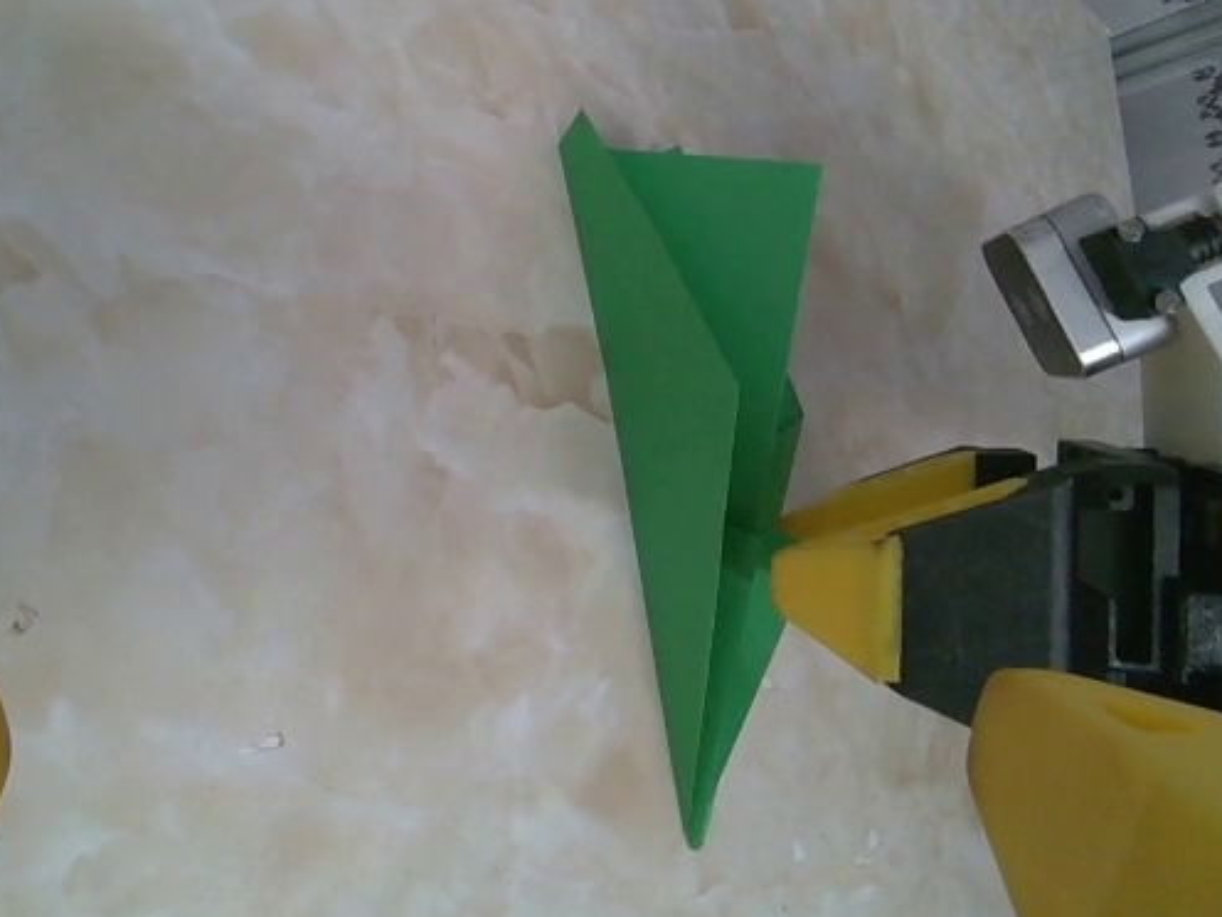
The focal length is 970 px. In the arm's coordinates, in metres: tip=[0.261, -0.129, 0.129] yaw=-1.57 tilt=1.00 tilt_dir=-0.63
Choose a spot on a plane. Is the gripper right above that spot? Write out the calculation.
Plane: at (693, 378)
Going straight down, the gripper lands at: (56, 680)
Error right in the image: about 0.143 m
Error up in the image: about 0.076 m
Image right, in the arm's axes = (cos(yaw), sin(yaw)) = (cos(-1.57), sin(-1.57)) = (0.001, -1.000)
Image up, in the arm's axes = (-sin(yaw), cos(yaw)) = (1.000, 0.001)
Move = error right * image right + error up * image up = 0.143 * (0.001, -1.000) + 0.076 * (1.000, 0.001) = (0.076, -0.143) m
New position = tip + move = (0.261, -0.129) + (0.076, -0.143) = (0.337, -0.272) m
Length of the move = sqrt(0.076^2 + (-0.143)^2) = 0.162 m
Lined up (within 0.02 m)? 0.162 >= 0.02, so no
